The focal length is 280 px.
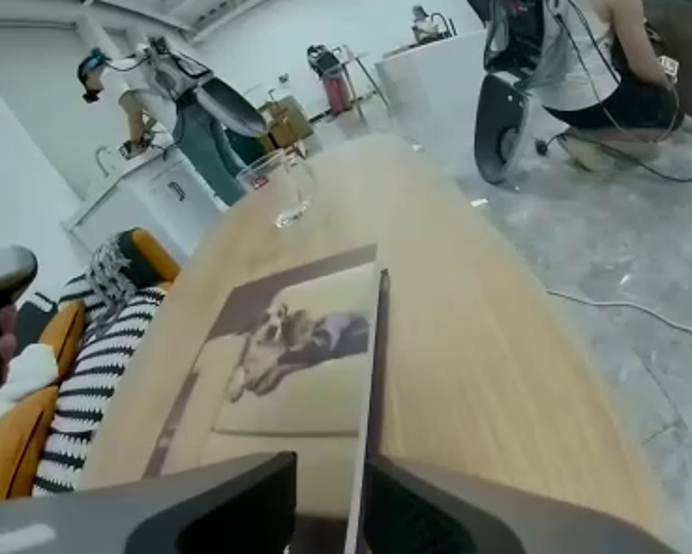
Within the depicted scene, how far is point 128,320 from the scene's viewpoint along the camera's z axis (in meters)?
0.690

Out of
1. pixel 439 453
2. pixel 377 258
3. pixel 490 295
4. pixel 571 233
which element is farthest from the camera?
pixel 571 233

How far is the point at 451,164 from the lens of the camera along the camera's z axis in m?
1.459

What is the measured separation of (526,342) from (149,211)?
1.462 metres

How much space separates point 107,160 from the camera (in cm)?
141.2

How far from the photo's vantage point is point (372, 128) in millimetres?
2897

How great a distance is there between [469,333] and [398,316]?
0.172 feet

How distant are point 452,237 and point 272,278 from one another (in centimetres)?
19.7

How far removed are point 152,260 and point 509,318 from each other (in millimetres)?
983

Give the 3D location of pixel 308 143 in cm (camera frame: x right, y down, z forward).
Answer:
(-48.7, -179.4, 372.4)

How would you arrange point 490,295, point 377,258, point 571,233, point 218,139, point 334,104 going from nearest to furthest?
point 490,295 < point 377,258 < point 571,233 < point 218,139 < point 334,104

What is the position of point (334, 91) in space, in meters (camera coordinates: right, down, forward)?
(-0.161, -3.046, 4.371)

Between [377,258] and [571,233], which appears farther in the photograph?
[571,233]

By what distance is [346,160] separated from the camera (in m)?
0.563

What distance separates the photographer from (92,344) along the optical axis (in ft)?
2.218

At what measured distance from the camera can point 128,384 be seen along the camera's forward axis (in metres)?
0.303

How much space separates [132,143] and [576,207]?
2001mm

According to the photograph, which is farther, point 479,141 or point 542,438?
point 479,141

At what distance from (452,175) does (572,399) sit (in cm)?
143.0

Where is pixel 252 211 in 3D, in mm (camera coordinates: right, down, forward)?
(-195, -141, 586)

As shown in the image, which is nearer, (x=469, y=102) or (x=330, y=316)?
(x=330, y=316)

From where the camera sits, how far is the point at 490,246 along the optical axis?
0.721ft

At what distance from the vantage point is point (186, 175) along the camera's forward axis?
1.619 m
